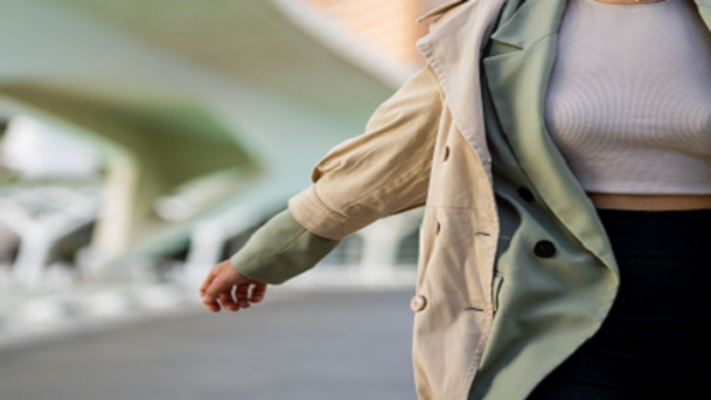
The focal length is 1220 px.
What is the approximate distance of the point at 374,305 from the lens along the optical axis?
76.5ft

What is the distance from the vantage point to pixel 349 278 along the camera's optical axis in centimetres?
4207

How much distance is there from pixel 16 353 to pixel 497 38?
35.7ft

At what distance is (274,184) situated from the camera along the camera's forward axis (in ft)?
130

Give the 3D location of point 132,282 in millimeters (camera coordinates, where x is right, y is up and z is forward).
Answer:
(-6146, -2255, 34486)

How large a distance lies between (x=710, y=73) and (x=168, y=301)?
20.5 meters

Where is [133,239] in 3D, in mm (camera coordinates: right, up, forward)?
(-7190, -1248, 40450)

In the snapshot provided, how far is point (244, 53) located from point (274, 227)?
29.1 m

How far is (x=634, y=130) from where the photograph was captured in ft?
7.51

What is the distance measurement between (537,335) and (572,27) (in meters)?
0.64

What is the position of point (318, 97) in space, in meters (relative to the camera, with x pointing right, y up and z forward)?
(-1.17, 3.23, 38.56)

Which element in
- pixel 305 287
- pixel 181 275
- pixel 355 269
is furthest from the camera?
pixel 355 269

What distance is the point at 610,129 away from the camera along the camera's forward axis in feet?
7.55

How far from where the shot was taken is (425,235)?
246cm

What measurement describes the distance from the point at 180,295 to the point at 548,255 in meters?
21.6

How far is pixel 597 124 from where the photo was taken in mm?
2303

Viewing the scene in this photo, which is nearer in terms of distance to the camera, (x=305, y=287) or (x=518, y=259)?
(x=518, y=259)

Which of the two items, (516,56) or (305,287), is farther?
(305,287)

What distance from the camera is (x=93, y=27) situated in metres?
27.3

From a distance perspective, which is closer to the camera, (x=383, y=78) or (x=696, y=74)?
(x=696, y=74)

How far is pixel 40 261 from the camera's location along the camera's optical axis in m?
56.9

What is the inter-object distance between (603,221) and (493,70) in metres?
0.38

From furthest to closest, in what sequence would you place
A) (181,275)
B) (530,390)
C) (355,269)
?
(355,269) → (181,275) → (530,390)
